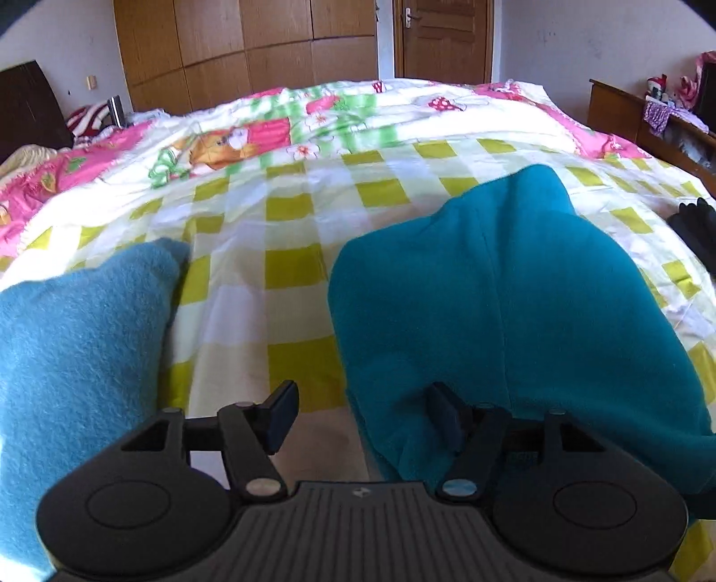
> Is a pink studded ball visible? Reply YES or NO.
NO
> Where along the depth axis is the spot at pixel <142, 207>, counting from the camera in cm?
roughly 40.7 cm
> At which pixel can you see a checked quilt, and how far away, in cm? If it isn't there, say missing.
<287, 269>, 27.9 cm
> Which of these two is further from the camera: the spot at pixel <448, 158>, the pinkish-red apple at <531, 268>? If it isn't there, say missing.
missing
